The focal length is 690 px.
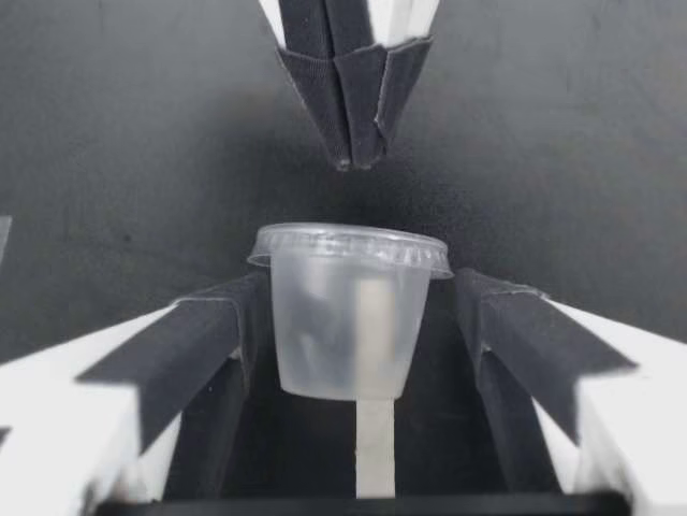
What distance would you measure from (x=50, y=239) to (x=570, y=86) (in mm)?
149

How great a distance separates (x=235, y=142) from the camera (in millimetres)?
192

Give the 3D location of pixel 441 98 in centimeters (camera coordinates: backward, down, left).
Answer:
(-19.7, -4.5, -2.2)

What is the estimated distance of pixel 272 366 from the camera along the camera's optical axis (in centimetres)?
16.4

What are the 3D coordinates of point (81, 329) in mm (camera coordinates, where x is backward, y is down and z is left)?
(-169, 19, 70)

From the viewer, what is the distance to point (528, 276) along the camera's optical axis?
0.565 ft

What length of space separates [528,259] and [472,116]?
0.151ft

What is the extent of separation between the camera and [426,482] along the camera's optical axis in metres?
0.15

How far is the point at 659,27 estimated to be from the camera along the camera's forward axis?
0.676 ft

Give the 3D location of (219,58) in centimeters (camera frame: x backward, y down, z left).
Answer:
(-20.5, -5.9, 4.3)

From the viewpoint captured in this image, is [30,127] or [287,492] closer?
[287,492]

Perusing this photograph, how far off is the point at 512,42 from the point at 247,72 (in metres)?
0.08

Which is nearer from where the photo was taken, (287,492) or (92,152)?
(287,492)

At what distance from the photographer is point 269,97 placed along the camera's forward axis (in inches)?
7.80

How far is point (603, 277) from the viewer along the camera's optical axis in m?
0.17

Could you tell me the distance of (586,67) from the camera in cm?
20.0

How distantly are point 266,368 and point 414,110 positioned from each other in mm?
84

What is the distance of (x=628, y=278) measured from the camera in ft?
0.56

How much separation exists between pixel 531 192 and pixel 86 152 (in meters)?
0.12

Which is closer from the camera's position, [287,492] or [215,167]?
[287,492]

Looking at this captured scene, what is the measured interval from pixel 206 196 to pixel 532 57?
10.3 centimetres
